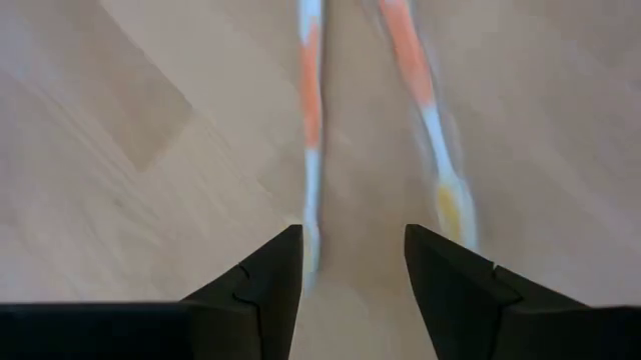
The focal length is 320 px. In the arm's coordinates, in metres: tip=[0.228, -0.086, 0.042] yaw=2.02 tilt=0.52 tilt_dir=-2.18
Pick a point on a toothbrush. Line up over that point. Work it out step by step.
Toothbrush: at (455, 204)
Going straight down, the gripper lands at: (367, 230)
Gap right in the picture: about 0.037 m
Gap up in the picture: about 0.011 m
Picture right, in the arm's axes = (cos(yaw), sin(yaw)) = (cos(2.02), sin(2.02)) = (-0.434, 0.901)
Picture up, in the arm's axes = (-sin(yaw), cos(yaw)) = (-0.901, -0.434)
Move = gap right * picture right + gap up * picture up = 0.037 * (-0.434, 0.901) + 0.011 * (-0.901, -0.434) = (-0.026, 0.029) m
New position = tip + move = (0.228, -0.086) + (-0.026, 0.029) = (0.202, -0.057) m
Distance to move = sqrt((-0.026)^2 + 0.029^2) = 0.039 m
Lined up before the move (within 0.02 m)? 0.039 >= 0.02, so no
